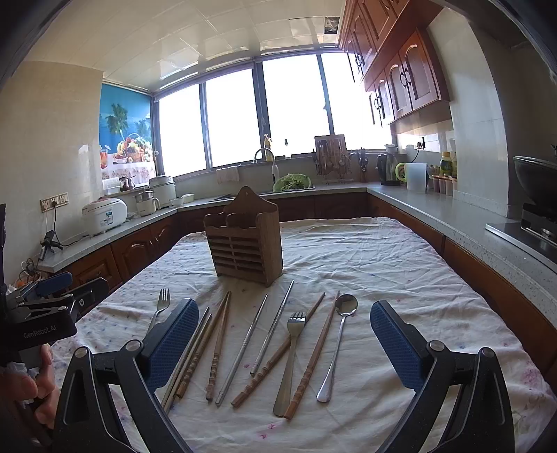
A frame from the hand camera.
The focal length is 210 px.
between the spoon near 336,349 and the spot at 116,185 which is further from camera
the spot at 116,185

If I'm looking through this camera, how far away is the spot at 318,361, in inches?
roughly 8.8 inches

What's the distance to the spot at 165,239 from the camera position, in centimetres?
roughly 143.6 centimetres

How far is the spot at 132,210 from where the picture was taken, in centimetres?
roughly 155.9 centimetres

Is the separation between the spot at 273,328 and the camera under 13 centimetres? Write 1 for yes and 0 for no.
0

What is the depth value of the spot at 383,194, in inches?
roughly 38.8 inches

